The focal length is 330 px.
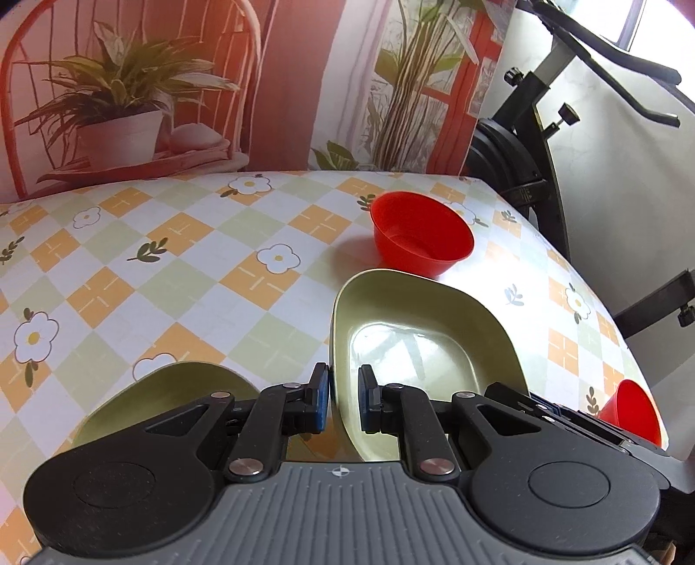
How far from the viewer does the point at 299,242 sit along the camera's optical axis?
1.135 feet

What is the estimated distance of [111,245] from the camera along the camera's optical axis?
0.284 m

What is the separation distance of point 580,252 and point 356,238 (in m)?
0.896

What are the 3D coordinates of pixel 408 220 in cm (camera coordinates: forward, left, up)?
(37.8, -8.1, 8.8)

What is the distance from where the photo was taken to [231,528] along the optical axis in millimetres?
41

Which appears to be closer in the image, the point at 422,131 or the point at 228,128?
the point at 228,128

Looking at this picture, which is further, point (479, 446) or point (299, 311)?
point (299, 311)

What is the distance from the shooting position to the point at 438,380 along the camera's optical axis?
7.58 inches

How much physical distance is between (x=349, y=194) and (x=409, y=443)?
40.0 cm

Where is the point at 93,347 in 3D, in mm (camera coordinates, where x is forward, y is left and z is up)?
(213, 208, -45)

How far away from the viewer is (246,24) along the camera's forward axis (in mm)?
325

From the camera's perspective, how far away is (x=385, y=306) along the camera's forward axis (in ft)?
0.690

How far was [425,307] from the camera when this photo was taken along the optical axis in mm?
216

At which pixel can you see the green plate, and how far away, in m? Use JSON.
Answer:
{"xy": [434, 347], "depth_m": 0.209}

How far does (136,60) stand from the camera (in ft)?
0.951

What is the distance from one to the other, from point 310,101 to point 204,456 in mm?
558

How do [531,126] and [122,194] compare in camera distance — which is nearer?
[122,194]

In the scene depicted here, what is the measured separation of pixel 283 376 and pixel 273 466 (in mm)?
189
